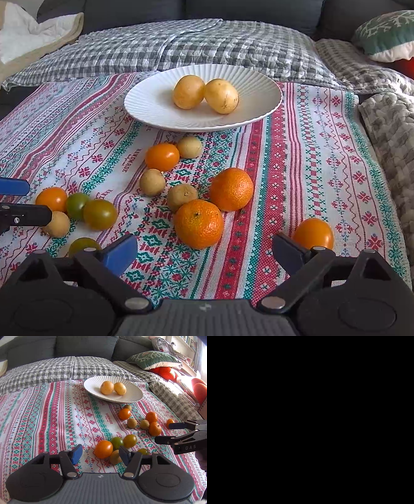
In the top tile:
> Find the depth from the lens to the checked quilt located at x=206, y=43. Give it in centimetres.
44 centimetres
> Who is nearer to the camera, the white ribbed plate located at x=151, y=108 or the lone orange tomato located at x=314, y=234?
The lone orange tomato
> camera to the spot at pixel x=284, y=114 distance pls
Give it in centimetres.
31 centimetres
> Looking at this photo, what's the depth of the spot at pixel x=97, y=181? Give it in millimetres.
234 millimetres
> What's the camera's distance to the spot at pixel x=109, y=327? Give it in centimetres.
4 centimetres
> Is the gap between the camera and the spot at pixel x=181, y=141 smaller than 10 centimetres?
No
